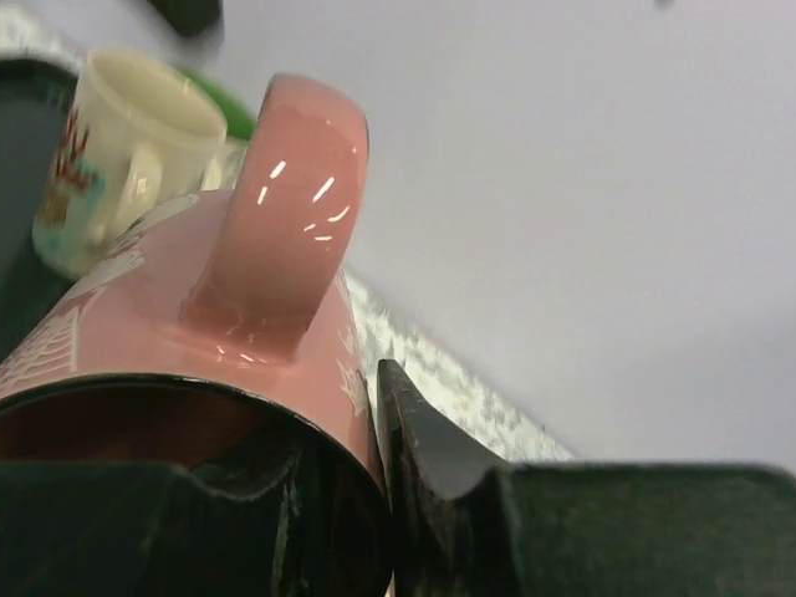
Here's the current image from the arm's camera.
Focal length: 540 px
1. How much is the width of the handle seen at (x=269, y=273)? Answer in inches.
approx. 0.7 in
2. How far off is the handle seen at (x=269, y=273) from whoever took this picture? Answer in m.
approx. 0.083 m
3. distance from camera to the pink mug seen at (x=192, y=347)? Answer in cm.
approx. 8.5 cm
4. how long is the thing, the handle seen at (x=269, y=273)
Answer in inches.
approx. 1.8 in
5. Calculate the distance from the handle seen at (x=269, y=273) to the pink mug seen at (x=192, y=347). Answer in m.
approx. 0.018 m
